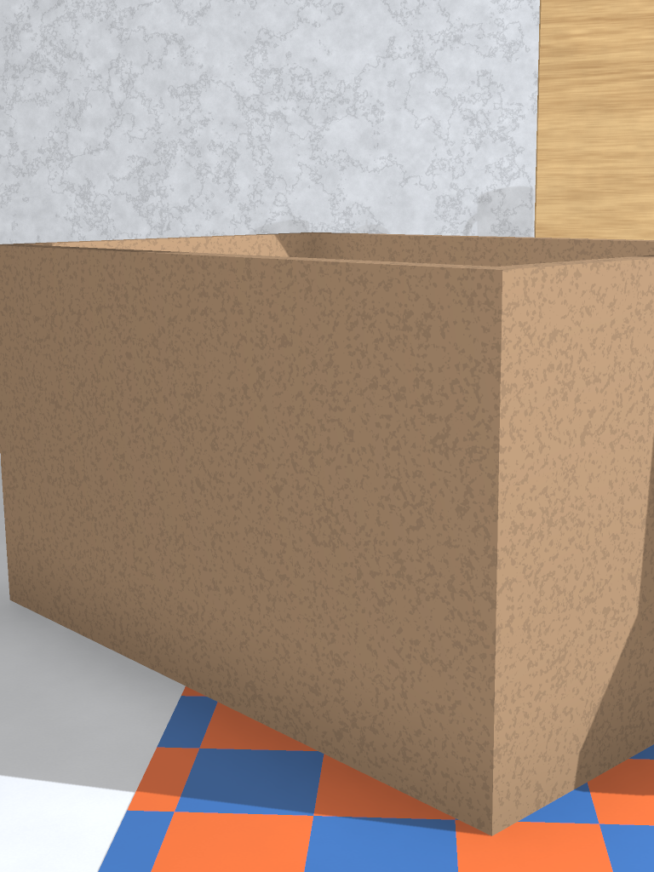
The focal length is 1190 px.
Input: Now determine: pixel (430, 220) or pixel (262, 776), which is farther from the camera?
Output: pixel (430, 220)
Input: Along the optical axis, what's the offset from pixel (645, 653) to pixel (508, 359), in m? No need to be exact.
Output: -0.07 m
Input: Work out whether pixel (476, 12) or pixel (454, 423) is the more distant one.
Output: pixel (476, 12)
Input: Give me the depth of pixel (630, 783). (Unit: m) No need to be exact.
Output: 0.39 m
